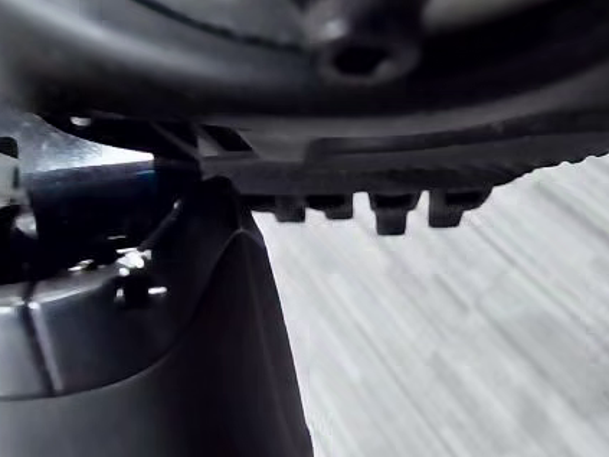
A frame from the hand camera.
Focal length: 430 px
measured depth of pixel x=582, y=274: 590 mm
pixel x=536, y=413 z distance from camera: 638 mm
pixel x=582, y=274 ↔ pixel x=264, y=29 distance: 668 mm
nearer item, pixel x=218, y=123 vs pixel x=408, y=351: Pixel x=218, y=123
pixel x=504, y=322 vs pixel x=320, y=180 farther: Pixel x=504, y=322
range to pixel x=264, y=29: 54 mm
